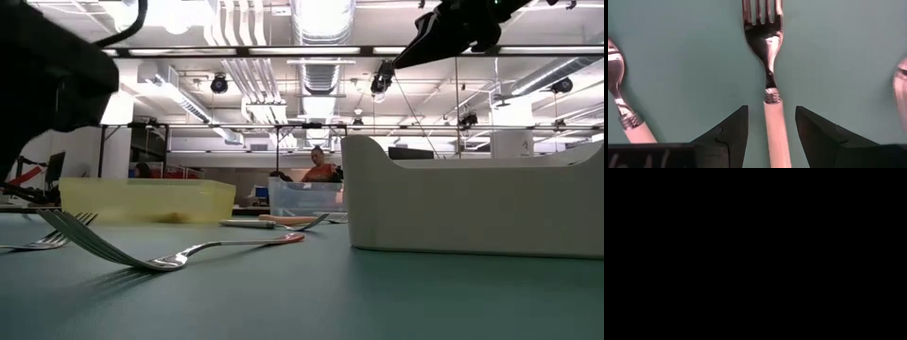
fingertip-to-white-handled fork at (772, 93) displacement ... Left by 0.0 cm / up by 1.3 cm / forward by 0.2 cm
